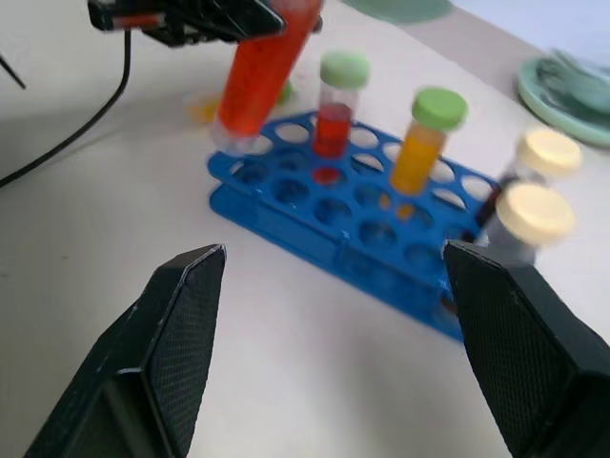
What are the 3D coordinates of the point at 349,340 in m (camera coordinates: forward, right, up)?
(0.254, 0.032, -0.074)

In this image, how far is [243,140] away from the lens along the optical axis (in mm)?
227

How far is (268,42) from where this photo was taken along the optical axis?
175 millimetres

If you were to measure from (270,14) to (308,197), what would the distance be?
13.4 cm

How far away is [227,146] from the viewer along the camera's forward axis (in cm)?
23.0

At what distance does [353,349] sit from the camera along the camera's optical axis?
0.250 meters

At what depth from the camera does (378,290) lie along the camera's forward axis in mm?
273

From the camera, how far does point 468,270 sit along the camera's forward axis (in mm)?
88

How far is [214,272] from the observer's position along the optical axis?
91mm

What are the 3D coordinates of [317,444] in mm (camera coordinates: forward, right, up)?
(211, 10, -120)

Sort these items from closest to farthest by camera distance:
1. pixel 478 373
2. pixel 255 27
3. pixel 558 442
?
pixel 558 442 < pixel 478 373 < pixel 255 27

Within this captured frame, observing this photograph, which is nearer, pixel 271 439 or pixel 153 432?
pixel 153 432

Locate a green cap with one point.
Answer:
(440, 108)

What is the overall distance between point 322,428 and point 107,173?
26.4 centimetres

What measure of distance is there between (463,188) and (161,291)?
279 mm

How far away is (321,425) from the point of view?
21.7cm

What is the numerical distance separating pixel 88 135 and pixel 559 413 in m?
0.391

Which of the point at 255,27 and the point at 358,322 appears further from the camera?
the point at 358,322
